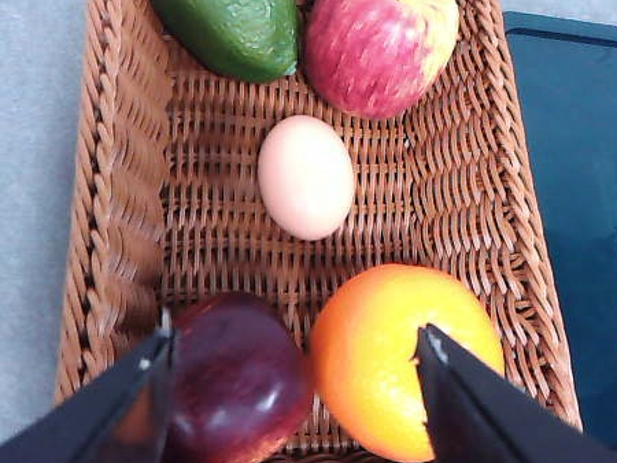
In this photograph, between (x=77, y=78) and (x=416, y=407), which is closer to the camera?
(x=416, y=407)

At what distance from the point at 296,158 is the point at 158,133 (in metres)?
0.069

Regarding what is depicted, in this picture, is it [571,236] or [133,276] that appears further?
[571,236]

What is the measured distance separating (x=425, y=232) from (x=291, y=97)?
0.326 feet

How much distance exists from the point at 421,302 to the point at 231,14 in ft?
0.496

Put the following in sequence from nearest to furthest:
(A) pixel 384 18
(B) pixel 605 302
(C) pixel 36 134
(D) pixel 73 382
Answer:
1. (D) pixel 73 382
2. (A) pixel 384 18
3. (C) pixel 36 134
4. (B) pixel 605 302

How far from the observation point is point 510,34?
0.393 m

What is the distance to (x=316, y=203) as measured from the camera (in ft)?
0.892

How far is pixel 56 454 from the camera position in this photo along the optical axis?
0.271 ft

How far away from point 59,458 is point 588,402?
0.311 m

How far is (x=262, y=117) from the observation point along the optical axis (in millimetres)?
320

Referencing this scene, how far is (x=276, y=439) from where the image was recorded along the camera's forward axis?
22.6 centimetres

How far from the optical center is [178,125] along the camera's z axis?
304 millimetres

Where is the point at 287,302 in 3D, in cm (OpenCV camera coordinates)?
(-1.0, 3.3, 29.4)

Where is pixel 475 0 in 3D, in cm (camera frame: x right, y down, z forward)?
(8.6, -12.0, 31.8)

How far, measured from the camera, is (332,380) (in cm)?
24.5

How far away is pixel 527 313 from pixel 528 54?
19.6cm

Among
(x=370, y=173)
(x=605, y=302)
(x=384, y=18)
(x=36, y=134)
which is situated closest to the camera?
(x=384, y=18)

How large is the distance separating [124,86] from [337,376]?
0.146 m

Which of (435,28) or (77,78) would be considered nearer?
(435,28)

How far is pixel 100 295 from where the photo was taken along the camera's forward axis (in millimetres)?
219

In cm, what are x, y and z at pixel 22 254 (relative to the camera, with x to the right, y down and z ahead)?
(-12.7, 1.0, 27.7)

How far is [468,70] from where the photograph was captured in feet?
1.038
